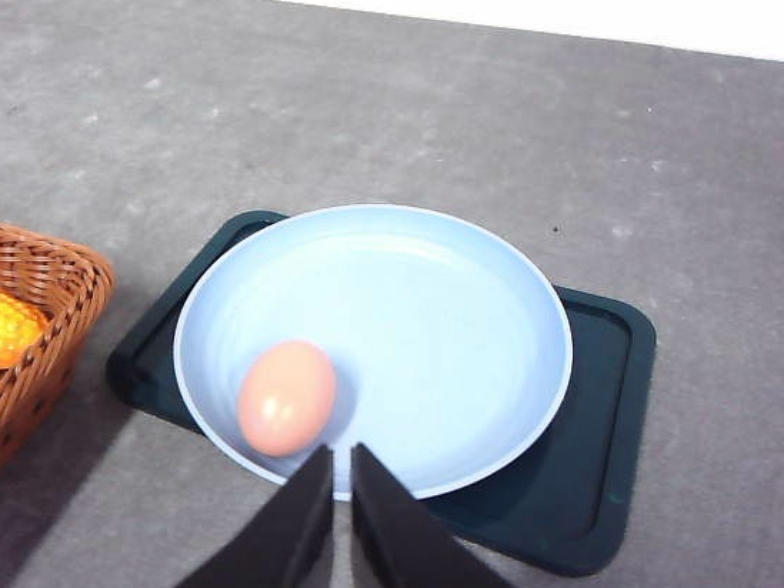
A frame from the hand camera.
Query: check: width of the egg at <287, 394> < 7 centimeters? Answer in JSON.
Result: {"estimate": true}
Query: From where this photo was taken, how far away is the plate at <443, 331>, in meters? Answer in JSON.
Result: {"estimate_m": 0.355}
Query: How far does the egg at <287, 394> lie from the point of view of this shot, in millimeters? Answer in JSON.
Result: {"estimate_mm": 288}
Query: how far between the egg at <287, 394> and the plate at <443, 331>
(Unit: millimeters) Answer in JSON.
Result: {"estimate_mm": 107}
